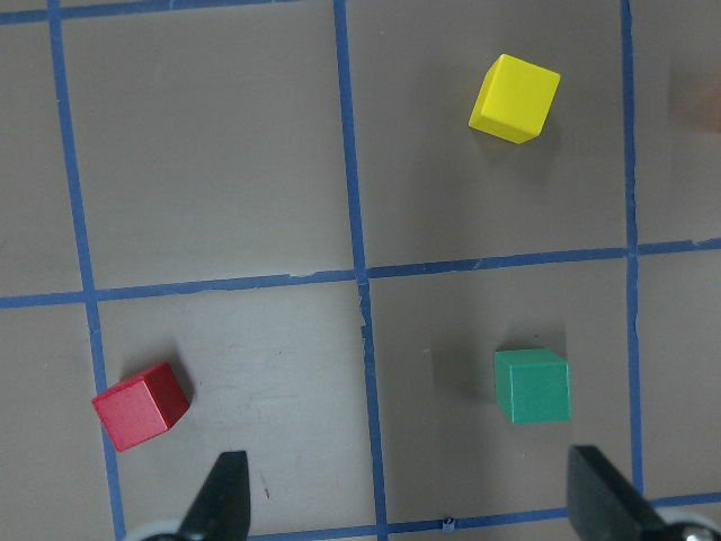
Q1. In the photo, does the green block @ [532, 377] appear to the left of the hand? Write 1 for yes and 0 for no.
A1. 0

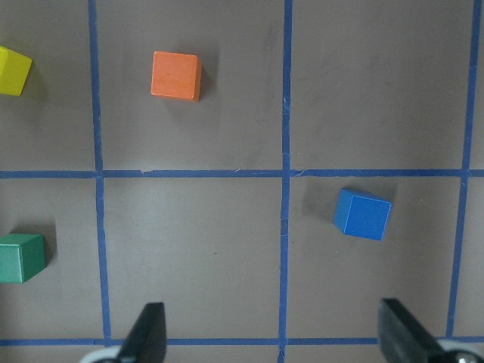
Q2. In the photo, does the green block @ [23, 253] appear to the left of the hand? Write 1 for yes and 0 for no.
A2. 1

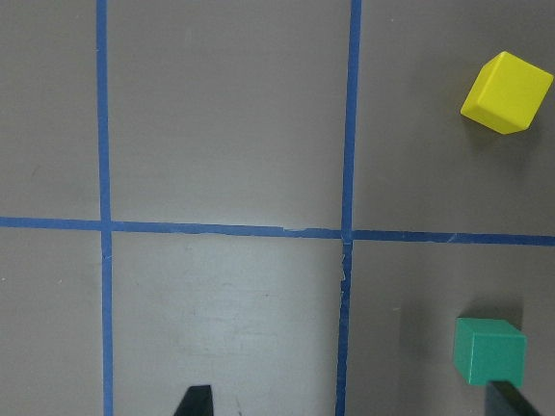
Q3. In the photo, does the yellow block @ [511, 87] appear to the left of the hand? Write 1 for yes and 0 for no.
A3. 0

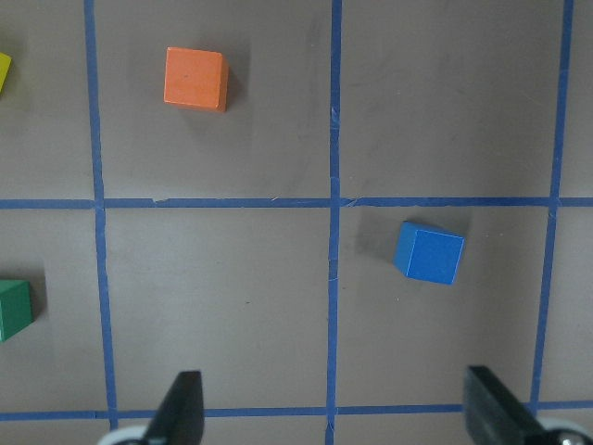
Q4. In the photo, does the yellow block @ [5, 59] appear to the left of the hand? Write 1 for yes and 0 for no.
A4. 1

